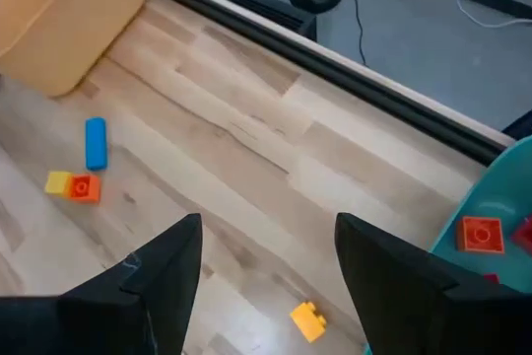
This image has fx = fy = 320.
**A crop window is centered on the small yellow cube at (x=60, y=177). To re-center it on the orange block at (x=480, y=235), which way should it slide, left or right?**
Right

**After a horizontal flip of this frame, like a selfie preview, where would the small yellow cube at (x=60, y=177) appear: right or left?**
Right

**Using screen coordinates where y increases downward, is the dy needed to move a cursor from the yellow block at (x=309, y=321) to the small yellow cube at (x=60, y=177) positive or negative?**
Negative

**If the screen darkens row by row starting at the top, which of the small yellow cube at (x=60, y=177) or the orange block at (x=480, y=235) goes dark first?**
The small yellow cube

